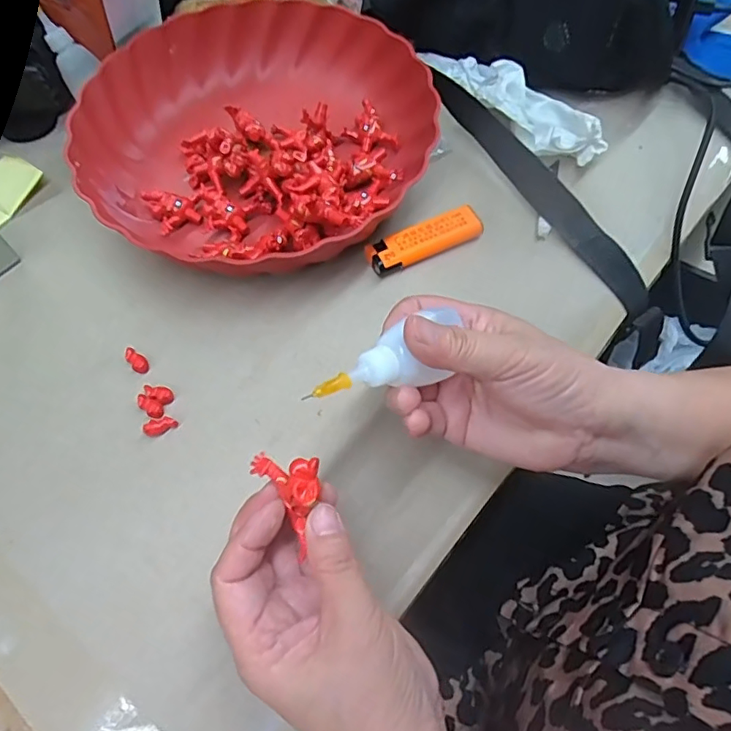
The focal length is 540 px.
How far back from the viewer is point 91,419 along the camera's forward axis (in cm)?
31.4

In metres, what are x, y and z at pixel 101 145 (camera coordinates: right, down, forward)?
(-0.191, -0.159, 0.392)

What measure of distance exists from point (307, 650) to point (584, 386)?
0.543ft

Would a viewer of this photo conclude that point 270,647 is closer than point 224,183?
Yes

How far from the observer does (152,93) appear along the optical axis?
42.5cm

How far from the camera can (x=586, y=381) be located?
24.9 cm

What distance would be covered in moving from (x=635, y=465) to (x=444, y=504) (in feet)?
0.329

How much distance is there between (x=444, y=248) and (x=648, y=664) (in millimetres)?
259

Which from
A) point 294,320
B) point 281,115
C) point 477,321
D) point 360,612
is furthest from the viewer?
point 281,115

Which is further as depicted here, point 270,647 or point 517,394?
point 517,394

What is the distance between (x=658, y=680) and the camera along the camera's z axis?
0.605ft

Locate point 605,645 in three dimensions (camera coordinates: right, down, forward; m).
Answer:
(0.094, 0.110, 0.212)

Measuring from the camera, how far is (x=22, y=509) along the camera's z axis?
11.32 inches

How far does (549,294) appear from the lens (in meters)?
0.371

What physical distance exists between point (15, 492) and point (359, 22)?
1.307 feet

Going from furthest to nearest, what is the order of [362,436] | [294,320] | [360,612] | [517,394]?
[294,320]
[362,436]
[517,394]
[360,612]

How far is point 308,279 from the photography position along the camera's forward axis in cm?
36.4

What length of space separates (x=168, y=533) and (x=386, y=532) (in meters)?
0.115

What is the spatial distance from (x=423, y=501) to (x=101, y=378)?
0.674 feet

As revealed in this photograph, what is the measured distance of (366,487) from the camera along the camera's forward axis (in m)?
0.303

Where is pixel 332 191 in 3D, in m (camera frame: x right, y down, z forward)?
(-0.021, -0.113, 0.352)

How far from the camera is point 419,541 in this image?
0.957 feet
